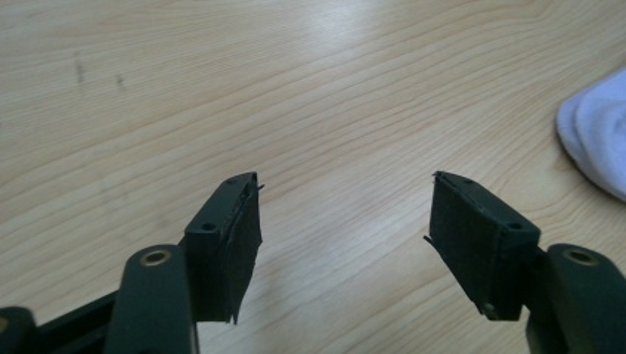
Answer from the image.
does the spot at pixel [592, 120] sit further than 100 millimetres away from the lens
Yes.
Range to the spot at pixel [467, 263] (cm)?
8.3 centimetres.
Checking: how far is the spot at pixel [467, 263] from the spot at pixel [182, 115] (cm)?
15.9 centimetres.
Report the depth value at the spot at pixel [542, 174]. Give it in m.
0.164 metres.
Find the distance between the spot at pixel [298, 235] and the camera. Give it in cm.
14.5 centimetres.
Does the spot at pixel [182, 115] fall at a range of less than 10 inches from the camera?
Yes.
